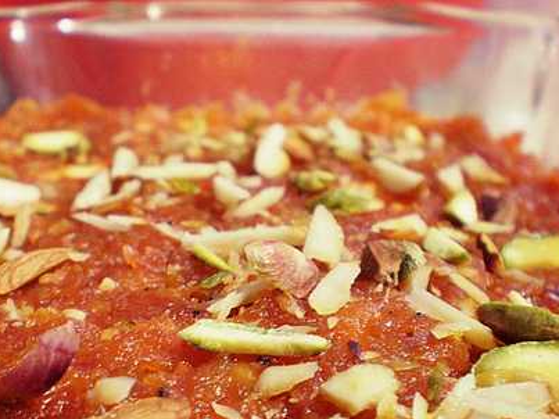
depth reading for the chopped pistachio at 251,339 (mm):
146
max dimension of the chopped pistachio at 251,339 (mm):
18
